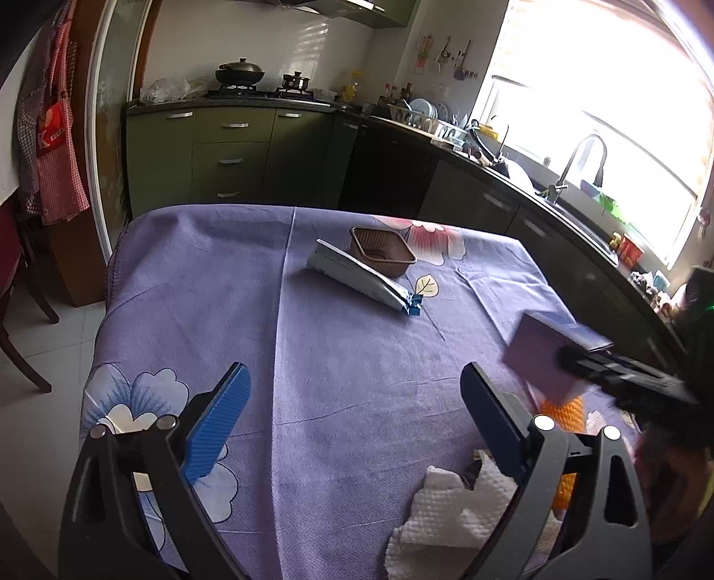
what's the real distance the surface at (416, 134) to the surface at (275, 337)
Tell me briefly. The Euclidean distance from the surface at (416, 134) to the surface at (275, 337) measures 116.6 cm.
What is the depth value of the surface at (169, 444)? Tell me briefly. The camera is separated from the surface at (169, 444) by 5.6 cm.
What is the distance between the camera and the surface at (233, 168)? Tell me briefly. The range from the camera to the surface at (233, 168) is 139.1 cm.
